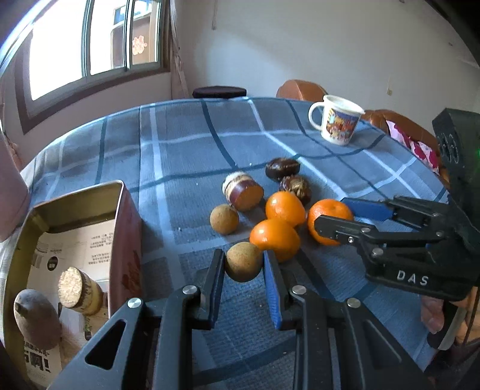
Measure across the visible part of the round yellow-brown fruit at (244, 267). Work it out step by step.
Physical size ≈ 2.6 cm
Opposite edges: (244, 241), (244, 282)
Size in pixels = 282 − 241 = 41 px
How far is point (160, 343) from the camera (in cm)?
4.6
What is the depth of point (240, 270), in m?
0.106
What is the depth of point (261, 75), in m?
1.937
